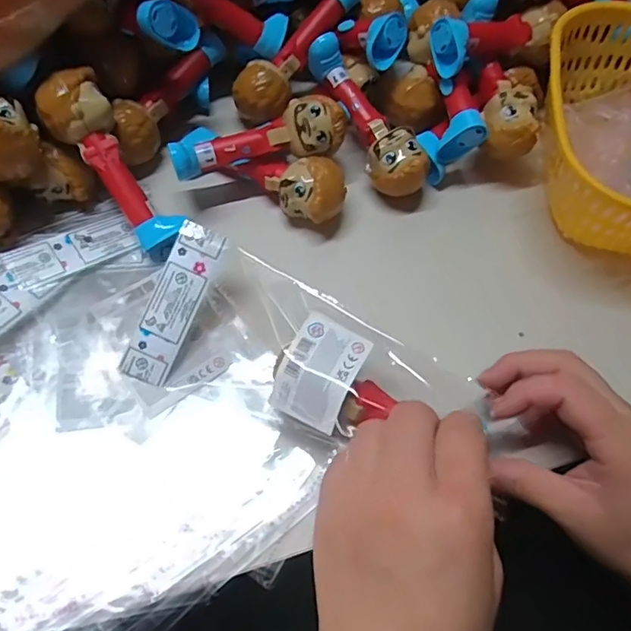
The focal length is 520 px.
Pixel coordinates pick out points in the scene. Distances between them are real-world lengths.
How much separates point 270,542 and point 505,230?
0.862 feet

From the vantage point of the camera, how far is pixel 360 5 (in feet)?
1.293

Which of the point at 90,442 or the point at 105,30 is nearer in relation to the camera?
the point at 90,442

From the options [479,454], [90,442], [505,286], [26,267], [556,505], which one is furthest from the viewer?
[505,286]

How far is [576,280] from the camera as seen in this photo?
37.4 cm

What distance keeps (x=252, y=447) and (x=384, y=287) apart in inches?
5.49

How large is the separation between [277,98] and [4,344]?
252 mm

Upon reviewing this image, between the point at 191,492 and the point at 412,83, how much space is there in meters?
0.327

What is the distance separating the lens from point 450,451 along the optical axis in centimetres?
21.2

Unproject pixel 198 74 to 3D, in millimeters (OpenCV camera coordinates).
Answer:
(-90, -185, 398)

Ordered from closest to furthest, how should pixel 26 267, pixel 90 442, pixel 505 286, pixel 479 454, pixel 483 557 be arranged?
pixel 483 557
pixel 479 454
pixel 90 442
pixel 26 267
pixel 505 286

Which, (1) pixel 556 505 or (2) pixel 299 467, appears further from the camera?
(2) pixel 299 467

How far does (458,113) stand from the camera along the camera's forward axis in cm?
36.6

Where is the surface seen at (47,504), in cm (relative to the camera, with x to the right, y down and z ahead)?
(-14.4, 10.1, 27.8)

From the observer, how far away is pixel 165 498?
28.7 cm

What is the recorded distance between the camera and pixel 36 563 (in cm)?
26.3

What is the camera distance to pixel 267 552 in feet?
0.922

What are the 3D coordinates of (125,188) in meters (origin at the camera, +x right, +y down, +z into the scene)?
(-0.126, -0.084, 0.342)

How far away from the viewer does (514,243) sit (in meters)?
0.374

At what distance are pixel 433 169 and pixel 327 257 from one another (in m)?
0.107

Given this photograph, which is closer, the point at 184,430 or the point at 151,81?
the point at 184,430

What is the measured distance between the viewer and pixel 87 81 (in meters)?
0.329

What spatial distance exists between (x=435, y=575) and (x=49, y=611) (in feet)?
0.633
